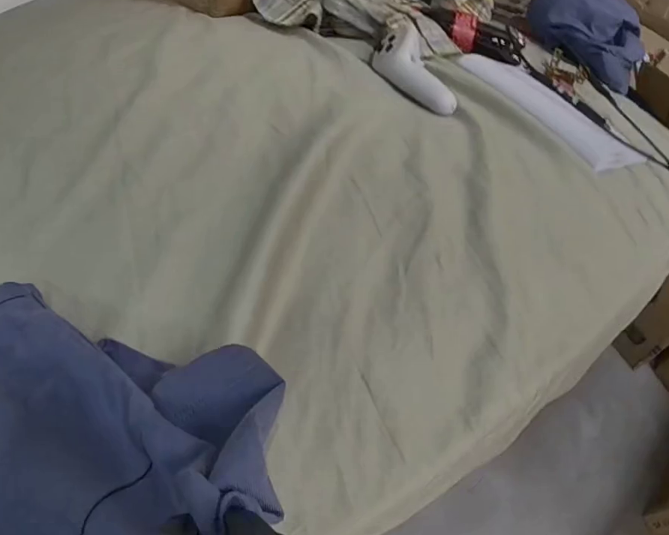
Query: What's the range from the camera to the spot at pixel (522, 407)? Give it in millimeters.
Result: around 218 millimeters
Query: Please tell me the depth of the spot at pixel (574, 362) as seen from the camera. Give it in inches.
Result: around 9.6 inches
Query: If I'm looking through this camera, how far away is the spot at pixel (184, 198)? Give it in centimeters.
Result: around 27.3 centimeters
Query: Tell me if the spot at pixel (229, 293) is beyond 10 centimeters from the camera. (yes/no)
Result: yes
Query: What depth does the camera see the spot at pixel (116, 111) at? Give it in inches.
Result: around 13.6 inches
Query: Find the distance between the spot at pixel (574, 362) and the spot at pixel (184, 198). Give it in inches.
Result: around 10.8 inches
